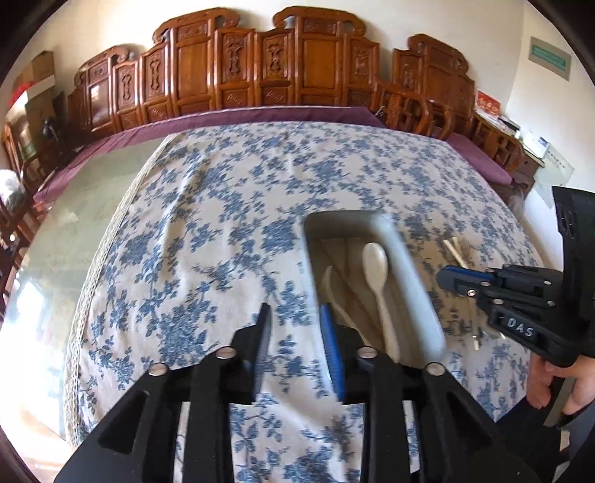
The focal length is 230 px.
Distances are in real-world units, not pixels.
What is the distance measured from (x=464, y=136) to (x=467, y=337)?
1578 millimetres

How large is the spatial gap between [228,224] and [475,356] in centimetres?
41.2

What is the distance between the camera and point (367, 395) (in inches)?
2.36

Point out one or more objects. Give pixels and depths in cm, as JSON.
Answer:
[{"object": "counter", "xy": [208, 238], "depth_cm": 31.8}]

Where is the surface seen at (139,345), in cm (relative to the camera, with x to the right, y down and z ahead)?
(-19.1, 11.2, 21.2)

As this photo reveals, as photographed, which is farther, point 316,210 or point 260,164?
point 260,164

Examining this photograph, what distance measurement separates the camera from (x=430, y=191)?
1.416 feet

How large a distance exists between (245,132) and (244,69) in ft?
2.550

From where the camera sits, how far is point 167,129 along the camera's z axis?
2.917ft

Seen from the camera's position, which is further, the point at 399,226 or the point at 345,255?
the point at 399,226

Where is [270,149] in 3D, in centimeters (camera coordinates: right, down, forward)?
(-6.2, -23.9, 48.9)

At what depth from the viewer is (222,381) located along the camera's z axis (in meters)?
0.067

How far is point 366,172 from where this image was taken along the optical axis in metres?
0.449

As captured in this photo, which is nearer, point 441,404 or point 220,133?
point 441,404

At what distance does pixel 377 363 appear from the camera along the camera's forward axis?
7.0 cm

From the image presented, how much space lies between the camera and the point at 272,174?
42.4cm

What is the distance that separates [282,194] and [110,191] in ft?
1.386

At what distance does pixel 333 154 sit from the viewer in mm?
489
